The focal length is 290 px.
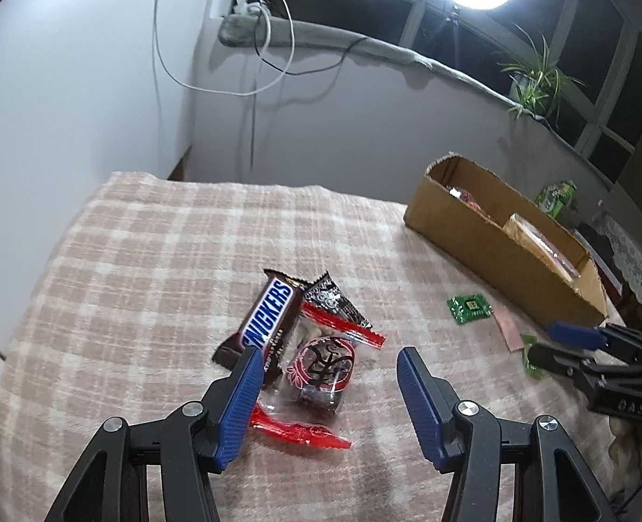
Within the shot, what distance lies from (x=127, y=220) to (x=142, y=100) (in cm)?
22.6

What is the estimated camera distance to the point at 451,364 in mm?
184

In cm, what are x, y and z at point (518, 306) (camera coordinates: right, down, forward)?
(20.6, 4.4, 24.6)

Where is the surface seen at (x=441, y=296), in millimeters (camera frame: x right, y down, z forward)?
(104, 30, 232)

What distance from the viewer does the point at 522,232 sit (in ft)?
0.855

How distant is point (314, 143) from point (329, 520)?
0.688 m

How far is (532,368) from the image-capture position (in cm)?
19.1

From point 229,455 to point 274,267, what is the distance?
0.155m

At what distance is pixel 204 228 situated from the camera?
0.738 feet

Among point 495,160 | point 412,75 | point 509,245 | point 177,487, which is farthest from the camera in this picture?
point 495,160

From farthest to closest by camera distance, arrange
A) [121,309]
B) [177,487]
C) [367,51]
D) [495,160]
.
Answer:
[495,160], [367,51], [121,309], [177,487]

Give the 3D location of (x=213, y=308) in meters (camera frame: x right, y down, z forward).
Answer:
(-0.070, 0.030, 0.176)

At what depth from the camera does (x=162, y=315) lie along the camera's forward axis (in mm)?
162

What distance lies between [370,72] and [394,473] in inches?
26.80

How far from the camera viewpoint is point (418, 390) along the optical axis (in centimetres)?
8.3

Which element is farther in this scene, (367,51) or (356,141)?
(356,141)

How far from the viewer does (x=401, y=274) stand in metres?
0.239

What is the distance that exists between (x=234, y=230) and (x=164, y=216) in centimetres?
6.7

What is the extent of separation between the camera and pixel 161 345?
0.485 ft

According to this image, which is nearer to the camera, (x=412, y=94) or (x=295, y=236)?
(x=295, y=236)

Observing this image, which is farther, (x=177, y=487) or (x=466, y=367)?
(x=466, y=367)

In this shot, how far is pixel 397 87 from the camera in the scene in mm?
560

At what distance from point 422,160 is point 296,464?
0.746 metres
